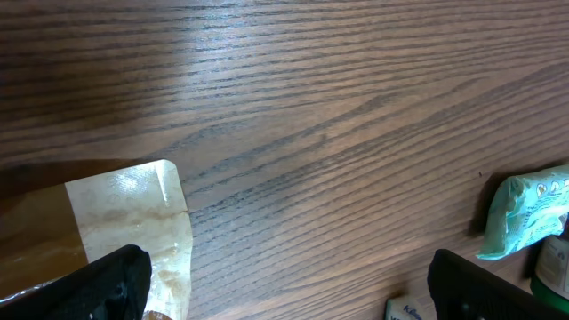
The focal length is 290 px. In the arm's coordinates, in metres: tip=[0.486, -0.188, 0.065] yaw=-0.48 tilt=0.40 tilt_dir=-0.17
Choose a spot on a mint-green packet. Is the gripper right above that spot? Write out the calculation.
Mint-green packet: pixel (530, 203)
Where the gripper would land: (235, 183)
Error right in the picture ~ 0.227 m
Error up in the picture ~ -0.041 m
Picture right, in the arm's axes = (cos(yaw), sin(yaw)) = (cos(-0.48), sin(-0.48)) = (0.887, -0.462)
Picture up, in the arm's axes = (-sin(yaw), cos(yaw)) = (0.462, 0.887)
Move = error right * picture right + error up * picture up = 0.227 * (0.887, -0.462) + (-0.041) * (0.462, 0.887) = (0.182, -0.141) m
Target = tip + move = (0.486, -0.188) + (0.182, -0.141) = (0.668, -0.329) m
Distance to move = sqrt(0.182**2 + (-0.141)**2) = 0.230 m
Lined up (within 0.02 m)? 0.230 >= 0.02, so no
